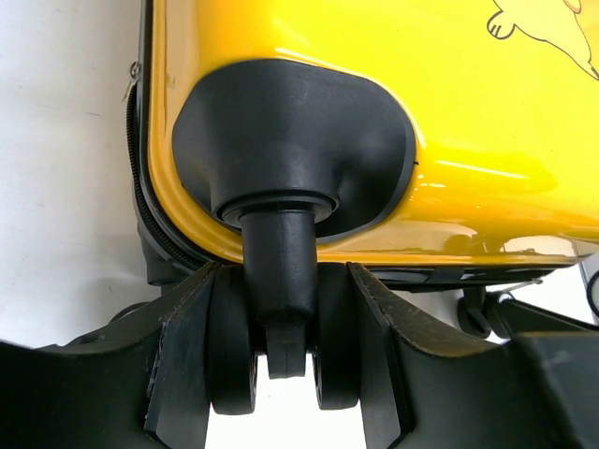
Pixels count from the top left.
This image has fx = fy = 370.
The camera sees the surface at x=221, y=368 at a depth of eleven centimetres.
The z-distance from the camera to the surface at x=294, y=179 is ten centimetres.
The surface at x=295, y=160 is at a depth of ten centimetres.
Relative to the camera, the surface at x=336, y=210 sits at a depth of thirteen centimetres.
